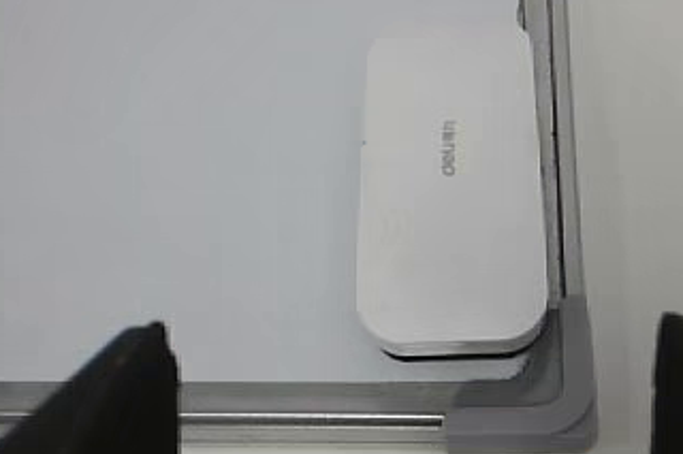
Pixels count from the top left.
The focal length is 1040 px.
Input: For alignment with the white rounded-rectangular plastic eraser located at (453, 188), is a left correction of the hand required? Yes or no?
Output: no
Input: Question for the scene: gripper goes 0.6 meters ahead in its facing direction — is the white rounded-rectangular plastic eraser located at (453, 188) still beyond it? Yes or no?
Output: no
